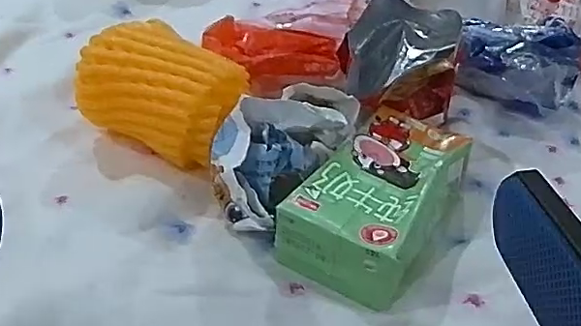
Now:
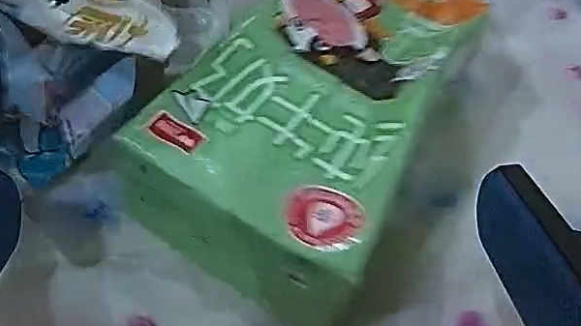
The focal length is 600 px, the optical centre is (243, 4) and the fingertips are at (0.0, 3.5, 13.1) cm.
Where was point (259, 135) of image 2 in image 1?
[347, 204]
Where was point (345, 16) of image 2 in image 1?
[388, 151]
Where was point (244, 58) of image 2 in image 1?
[337, 171]
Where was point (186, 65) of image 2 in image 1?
[309, 174]
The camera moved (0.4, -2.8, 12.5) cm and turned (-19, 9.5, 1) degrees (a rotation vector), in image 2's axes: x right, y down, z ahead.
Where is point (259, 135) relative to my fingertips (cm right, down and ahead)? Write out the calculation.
Same point in image 1: (347, 204)
Lens distortion: too large to triangulate
Depth by eye ≈ 10.5 cm
Right of the camera = (x − centre x) × depth ÷ focal length = (259 − 243) × 10.5 ÷ 600 = 0.3 cm
Down from the camera = (y − centre y) × depth ÷ focal length = (135 − 4) × 10.5 ÷ 600 = 2.3 cm
From the fingertips = (right, down, depth) − fingertips = (0.3, 2.3, 10.5) − (0.0, 3.5, 13.1) = (0.3, -1.2, -2.6) cm
Is that point where the fingertips would close? maybe
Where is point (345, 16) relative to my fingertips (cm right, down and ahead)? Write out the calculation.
Same point in image 1: (388, 151)
Lens distortion: too large to triangulate
Depth by eye ≈ 12.7 cm
Right of the camera = (x − centre x) × depth ÷ focal length = (345 − 243) × 12.7 ÷ 600 = 2.2 cm
Down from the camera = (y − centre y) × depth ÷ focal length = (16 − 4) × 12.7 ÷ 600 = 0.3 cm
From the fingertips = (right, down, depth) − fingertips = (2.2, 0.3, 12.7) − (0.0, 3.5, 13.1) = (2.2, -3.2, -0.4) cm
Is that point where the fingertips would close? no
